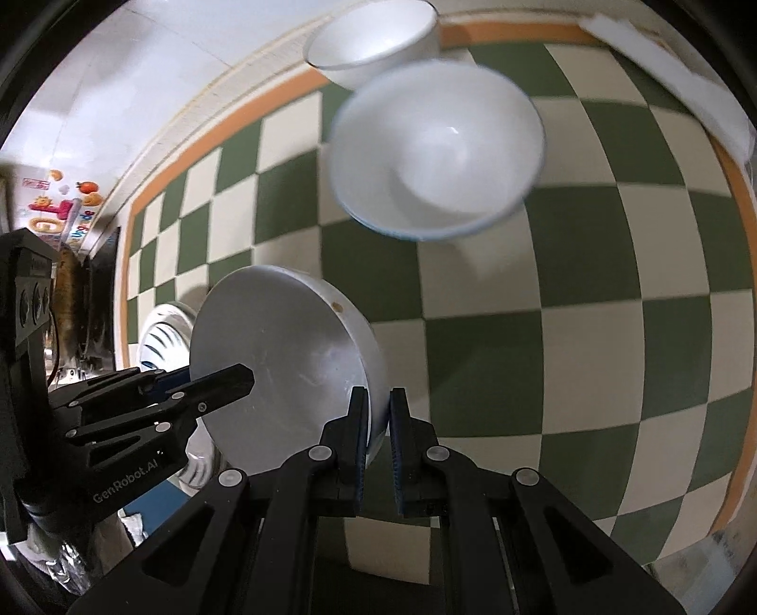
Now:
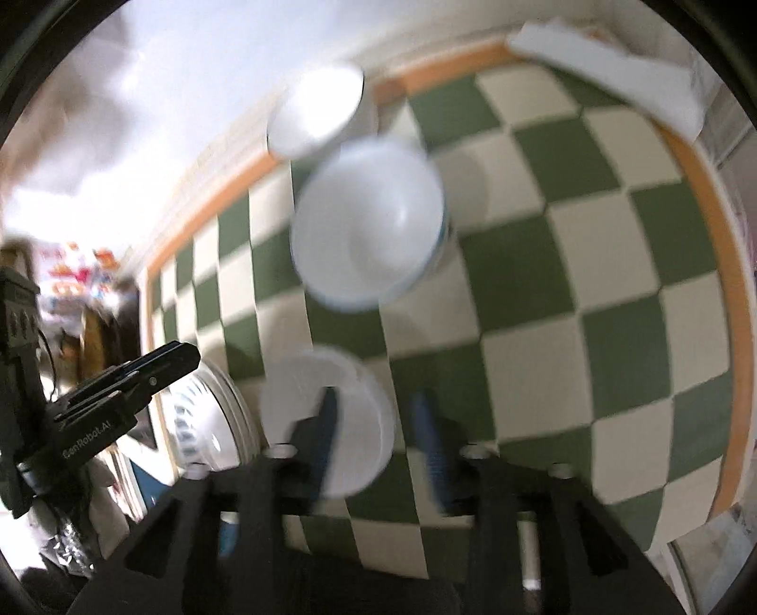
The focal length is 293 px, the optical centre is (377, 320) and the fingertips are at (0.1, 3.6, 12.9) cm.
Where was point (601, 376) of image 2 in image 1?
[653, 373]
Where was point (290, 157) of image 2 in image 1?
[329, 77]
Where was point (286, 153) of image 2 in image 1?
[325, 72]
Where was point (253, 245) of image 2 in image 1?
[259, 179]
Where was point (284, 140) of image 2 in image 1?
[324, 59]
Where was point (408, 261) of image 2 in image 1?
[470, 203]
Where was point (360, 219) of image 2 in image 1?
[411, 151]
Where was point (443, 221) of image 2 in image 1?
[539, 154]
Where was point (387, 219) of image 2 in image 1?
[444, 156]
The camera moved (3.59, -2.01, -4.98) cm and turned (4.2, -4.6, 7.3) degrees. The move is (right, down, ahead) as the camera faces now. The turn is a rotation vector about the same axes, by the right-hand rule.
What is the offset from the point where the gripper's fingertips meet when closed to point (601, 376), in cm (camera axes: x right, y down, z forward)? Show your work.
In image 1: (653, 373)
Lens distortion: too large to triangulate
Depth by eye ≈ 15.7 cm
Right of the camera ≈ 15.6 cm
Down from the camera ≈ 3.9 cm
Offset = (right, down, depth) − fingertips = (15.6, 3.9, 15.7) − (0.1, 3.6, 12.9) = (15.5, 0.3, 2.8) cm
Between the fingers? no
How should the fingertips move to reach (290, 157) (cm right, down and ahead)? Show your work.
In image 1: (329, 77)
Lens distortion: too large to triangulate
Depth by eye ≈ 21.2 cm
Right of the camera ≈ -7.3 cm
Down from the camera ≈ -13.8 cm
Offset = (right, down, depth) − fingertips = (-7.3, -13.8, 21.2) − (0.1, 3.6, 12.9) = (-7.4, -17.4, 8.3) cm
Between the fingers? no
